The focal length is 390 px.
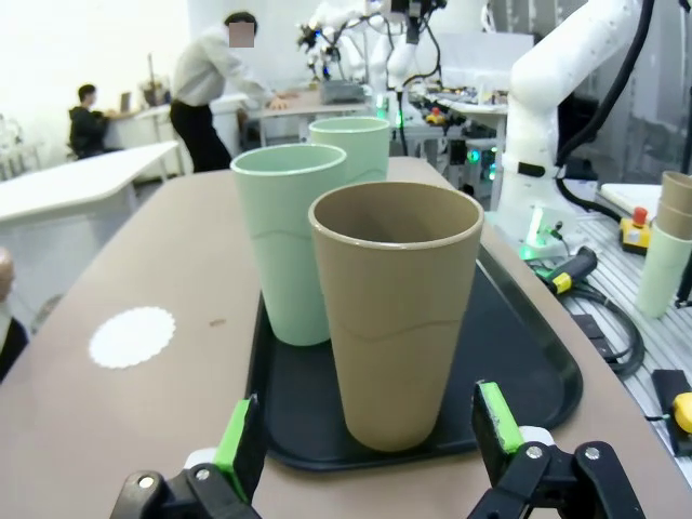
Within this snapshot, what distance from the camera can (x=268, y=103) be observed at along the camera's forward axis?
1.974 m

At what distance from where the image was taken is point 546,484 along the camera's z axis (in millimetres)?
83

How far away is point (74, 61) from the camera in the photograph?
3.200 meters

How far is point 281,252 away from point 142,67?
4.260 m

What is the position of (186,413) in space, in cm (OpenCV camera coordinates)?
(-12.5, 11.6, 27.8)

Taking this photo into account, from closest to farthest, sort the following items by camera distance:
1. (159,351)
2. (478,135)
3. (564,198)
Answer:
(159,351) < (564,198) < (478,135)

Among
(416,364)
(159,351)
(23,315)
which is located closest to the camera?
(416,364)

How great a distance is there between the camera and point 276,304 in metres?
0.321

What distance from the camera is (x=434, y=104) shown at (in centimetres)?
229.9

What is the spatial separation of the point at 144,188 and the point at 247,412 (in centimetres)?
427.4

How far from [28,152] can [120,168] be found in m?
4.093

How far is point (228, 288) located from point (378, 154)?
222 millimetres

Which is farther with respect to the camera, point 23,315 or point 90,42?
point 90,42

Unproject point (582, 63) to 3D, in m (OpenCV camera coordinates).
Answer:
(0.424, -0.362, 0.547)

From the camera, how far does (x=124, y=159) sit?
47.39 inches

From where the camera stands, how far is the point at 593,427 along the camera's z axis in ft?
0.775

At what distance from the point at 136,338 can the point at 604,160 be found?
3.832 metres

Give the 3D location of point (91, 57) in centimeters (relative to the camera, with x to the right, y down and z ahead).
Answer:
(-278.2, -227.7, 323.2)

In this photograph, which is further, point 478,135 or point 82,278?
point 478,135

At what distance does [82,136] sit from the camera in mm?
3044

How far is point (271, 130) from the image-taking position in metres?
3.920

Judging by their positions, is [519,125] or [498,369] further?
[519,125]

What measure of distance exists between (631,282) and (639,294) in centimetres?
9.0
